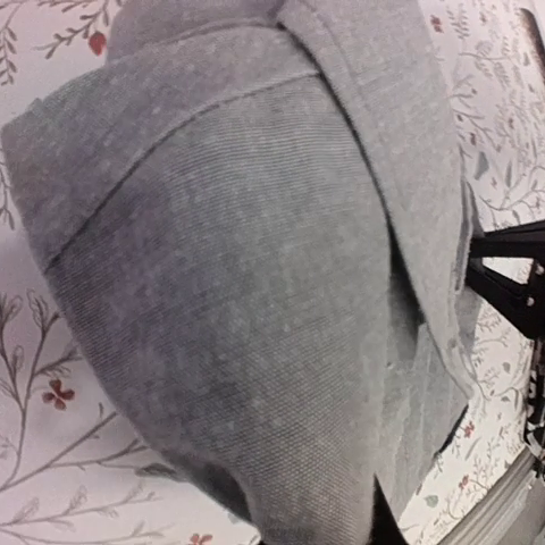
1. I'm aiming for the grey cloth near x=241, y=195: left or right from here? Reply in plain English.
Measured against the claw, the grey cloth near x=241, y=195 lies left.
